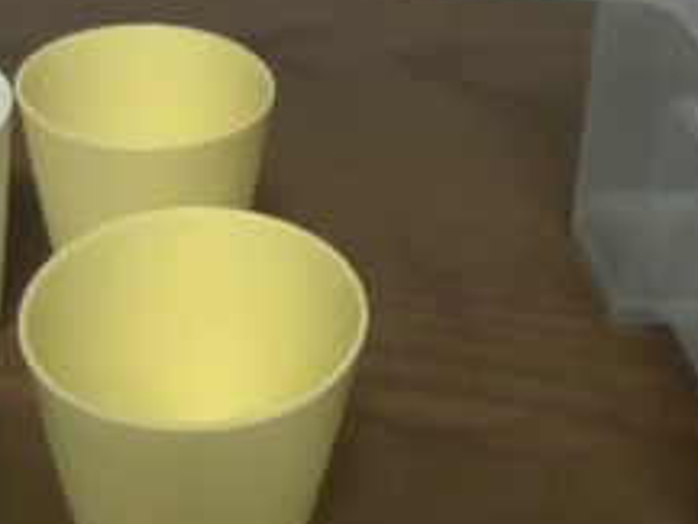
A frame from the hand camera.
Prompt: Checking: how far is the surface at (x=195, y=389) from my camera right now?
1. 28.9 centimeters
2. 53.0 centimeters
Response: 1

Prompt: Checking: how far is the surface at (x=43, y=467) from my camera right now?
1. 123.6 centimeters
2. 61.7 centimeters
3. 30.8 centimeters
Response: 3

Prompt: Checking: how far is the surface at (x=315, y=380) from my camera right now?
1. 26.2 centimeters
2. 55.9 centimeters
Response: 1

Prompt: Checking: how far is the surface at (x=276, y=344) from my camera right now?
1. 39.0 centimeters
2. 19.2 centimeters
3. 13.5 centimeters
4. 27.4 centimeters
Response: 4

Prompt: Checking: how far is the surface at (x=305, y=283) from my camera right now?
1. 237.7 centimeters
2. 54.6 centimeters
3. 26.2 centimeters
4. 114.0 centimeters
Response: 3

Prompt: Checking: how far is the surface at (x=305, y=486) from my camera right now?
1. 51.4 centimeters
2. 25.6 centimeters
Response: 2

